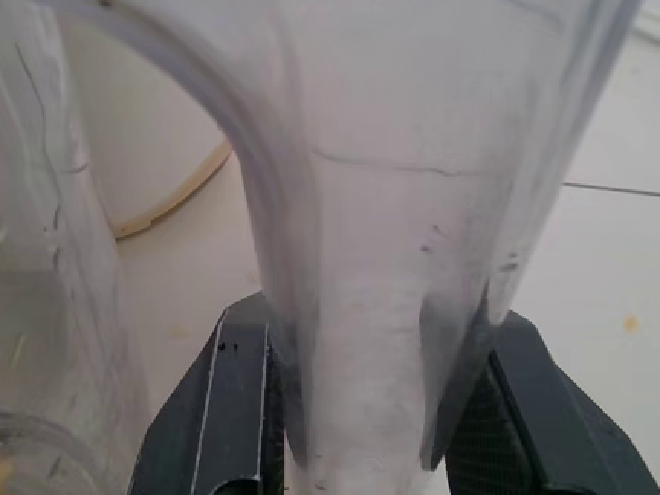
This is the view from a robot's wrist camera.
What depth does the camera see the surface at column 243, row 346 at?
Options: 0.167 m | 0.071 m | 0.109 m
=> 0.071 m
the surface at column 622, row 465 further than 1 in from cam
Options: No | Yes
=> Yes
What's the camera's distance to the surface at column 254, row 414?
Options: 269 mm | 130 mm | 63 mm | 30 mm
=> 63 mm
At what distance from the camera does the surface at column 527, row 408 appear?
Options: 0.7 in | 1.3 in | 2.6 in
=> 2.6 in
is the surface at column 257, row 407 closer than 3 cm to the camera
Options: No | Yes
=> No
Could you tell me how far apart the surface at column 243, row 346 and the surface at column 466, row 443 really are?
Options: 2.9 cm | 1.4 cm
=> 2.9 cm
